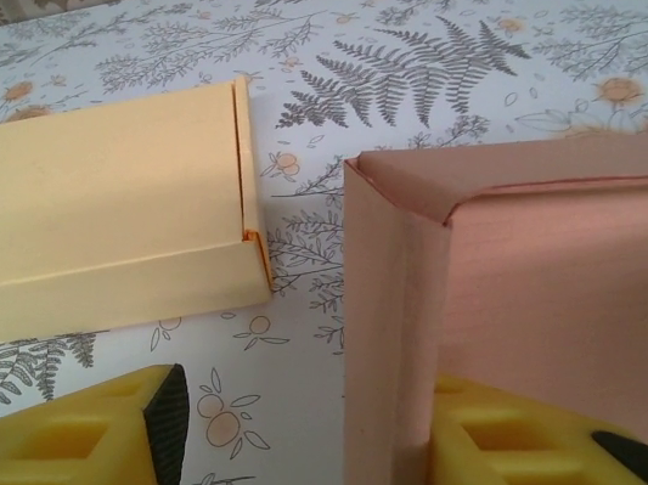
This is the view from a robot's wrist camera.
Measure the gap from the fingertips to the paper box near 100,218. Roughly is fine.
123 mm.
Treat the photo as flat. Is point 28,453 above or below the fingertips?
Below.
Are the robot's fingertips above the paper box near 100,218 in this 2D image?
No.
